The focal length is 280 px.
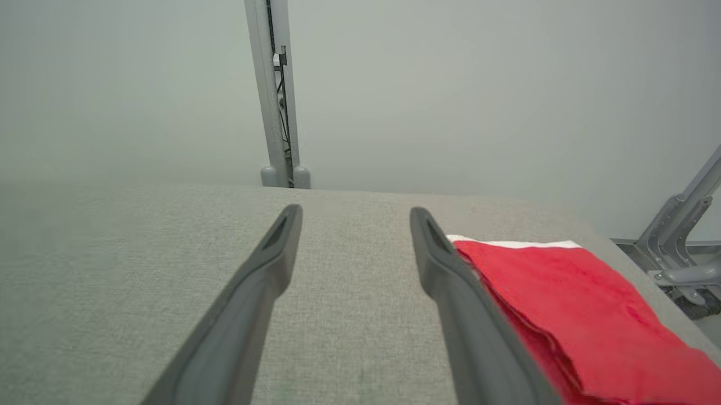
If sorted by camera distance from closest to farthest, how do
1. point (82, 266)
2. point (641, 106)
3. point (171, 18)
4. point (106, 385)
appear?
point (106, 385)
point (82, 266)
point (171, 18)
point (641, 106)

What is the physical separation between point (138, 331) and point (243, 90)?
1.606ft

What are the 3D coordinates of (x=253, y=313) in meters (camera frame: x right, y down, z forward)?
(-0.025, 0.028, 0.066)

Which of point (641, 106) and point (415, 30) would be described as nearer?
point (415, 30)

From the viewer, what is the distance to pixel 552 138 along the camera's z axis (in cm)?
59.8

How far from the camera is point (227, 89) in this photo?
554mm

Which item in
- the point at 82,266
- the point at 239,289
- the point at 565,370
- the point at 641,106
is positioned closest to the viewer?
the point at 239,289

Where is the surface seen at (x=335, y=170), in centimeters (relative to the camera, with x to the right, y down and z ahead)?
(-5.7, -7.0, 66.3)

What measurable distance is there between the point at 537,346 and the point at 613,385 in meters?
0.037

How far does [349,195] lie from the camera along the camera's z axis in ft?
1.210

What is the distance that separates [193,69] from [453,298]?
0.644m

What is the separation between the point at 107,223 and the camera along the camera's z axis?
28.7 centimetres

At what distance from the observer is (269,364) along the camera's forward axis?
0.578 feet

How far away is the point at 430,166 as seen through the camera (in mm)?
647

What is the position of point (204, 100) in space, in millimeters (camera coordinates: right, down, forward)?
(-320, -205, 566)

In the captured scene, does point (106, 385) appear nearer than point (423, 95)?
Yes

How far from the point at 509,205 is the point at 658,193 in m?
0.643

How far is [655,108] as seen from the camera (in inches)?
21.52

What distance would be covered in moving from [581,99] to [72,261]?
821 millimetres

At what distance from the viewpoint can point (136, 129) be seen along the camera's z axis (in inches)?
23.67

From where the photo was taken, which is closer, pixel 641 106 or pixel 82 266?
pixel 82 266

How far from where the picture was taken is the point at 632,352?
0.153 meters

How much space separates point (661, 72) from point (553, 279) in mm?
619
